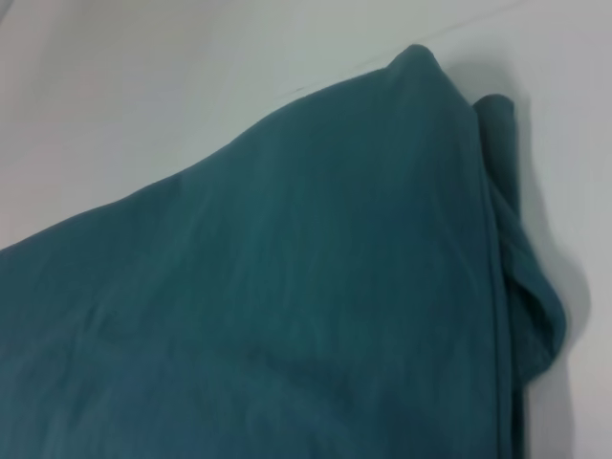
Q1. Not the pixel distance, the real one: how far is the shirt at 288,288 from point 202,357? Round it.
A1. 6 cm.

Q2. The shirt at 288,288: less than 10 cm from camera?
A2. No.

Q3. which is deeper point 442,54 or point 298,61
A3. Point 298,61.

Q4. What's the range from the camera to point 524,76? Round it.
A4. 30 cm.

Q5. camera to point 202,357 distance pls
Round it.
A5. 30 cm.

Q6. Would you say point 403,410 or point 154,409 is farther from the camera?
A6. Point 154,409.

